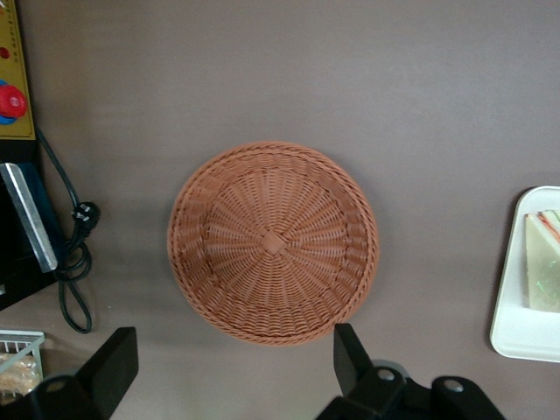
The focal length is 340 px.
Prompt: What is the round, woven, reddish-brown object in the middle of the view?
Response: It is a shallow wicker basket.

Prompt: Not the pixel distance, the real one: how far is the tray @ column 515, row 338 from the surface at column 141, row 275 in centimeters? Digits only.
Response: 59.8

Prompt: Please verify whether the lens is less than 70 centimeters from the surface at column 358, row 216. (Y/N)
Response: Y.

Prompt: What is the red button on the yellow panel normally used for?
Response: It is normally pressed to stop a machine in an emergency.

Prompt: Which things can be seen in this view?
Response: A wicker basket, a white tray holding a wrapped food item, a white rack, a coiled black cable, a yellow panel with a red button and black gripper parts are in view.

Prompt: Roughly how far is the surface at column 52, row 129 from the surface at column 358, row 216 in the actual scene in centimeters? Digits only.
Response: 48.0

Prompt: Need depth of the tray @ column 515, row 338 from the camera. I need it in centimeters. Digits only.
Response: 51.6

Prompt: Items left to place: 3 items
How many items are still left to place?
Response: 3 items

